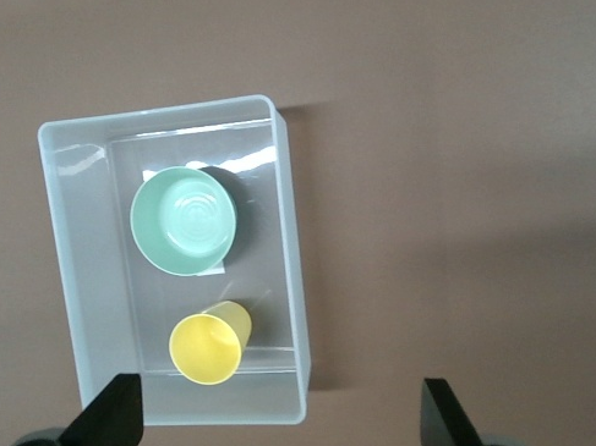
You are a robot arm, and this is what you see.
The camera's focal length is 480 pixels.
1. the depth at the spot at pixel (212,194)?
0.558 m
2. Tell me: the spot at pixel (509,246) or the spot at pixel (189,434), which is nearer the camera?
the spot at pixel (509,246)
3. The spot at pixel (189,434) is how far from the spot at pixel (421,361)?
0.306 m
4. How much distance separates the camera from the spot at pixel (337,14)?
0.508 m
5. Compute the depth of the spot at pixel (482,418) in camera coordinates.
0.533 m
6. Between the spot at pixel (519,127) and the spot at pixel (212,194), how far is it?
0.346 m
